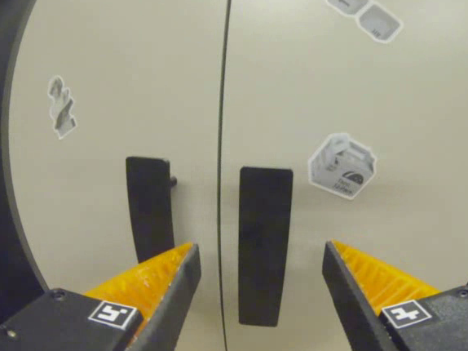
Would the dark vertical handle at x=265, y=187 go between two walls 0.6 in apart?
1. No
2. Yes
1
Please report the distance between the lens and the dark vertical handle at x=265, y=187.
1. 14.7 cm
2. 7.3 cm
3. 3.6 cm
1
